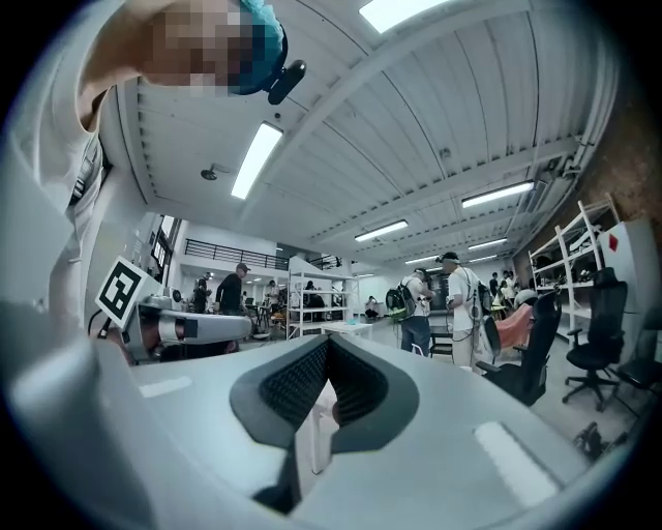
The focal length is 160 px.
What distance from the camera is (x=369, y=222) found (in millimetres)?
3023

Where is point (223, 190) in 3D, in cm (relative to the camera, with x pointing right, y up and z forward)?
(-179.7, 120.1, 225.6)

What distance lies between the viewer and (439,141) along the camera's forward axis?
1.384m

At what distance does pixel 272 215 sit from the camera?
10.457 ft

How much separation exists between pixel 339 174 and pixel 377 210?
1.140 meters

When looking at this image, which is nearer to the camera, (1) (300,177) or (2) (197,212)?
(1) (300,177)

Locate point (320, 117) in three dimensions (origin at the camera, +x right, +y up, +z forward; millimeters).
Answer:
(-80, 1262, 1091)

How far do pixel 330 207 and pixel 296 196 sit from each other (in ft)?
2.275

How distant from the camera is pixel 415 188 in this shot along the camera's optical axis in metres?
2.287

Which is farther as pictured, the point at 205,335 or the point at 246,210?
the point at 246,210

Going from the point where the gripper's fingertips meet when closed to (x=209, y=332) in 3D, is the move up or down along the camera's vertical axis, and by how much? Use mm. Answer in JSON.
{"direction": "down", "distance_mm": 25}

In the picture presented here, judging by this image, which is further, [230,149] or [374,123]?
[230,149]

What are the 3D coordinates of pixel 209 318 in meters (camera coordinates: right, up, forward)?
(-0.132, -0.063, 0.143)

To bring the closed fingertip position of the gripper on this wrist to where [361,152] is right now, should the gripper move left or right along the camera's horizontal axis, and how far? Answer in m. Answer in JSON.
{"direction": "right", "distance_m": 0.405}

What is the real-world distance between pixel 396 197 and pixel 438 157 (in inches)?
38.89

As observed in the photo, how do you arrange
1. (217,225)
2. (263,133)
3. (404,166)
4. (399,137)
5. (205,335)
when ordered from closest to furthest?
(205,335) < (263,133) < (399,137) < (404,166) < (217,225)

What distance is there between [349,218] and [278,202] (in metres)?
1.494

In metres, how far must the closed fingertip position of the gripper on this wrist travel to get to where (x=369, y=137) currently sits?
2.064

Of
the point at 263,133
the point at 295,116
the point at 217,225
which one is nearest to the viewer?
the point at 263,133

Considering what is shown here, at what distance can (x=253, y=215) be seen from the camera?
3.140 meters

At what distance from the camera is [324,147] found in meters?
1.641

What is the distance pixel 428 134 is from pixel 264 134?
175.6cm

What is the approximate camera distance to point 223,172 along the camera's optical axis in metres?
1.868

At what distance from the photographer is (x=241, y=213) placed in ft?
9.034

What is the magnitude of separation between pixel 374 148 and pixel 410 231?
9.291ft

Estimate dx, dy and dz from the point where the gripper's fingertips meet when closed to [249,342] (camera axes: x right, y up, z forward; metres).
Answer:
(-1.767, -1.752, 2.958)

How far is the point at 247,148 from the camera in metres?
1.557
